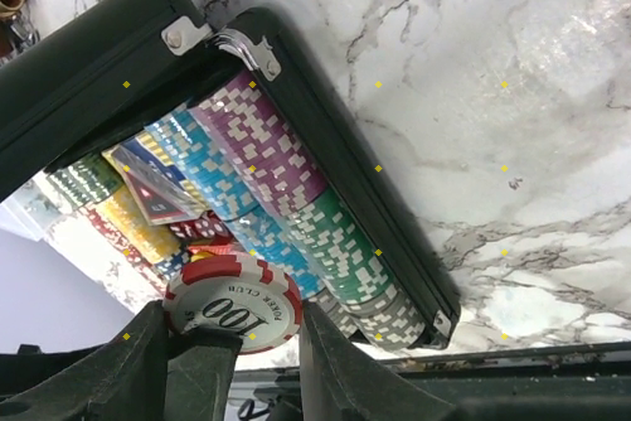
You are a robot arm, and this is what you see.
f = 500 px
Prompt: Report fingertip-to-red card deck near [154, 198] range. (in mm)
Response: 205 mm

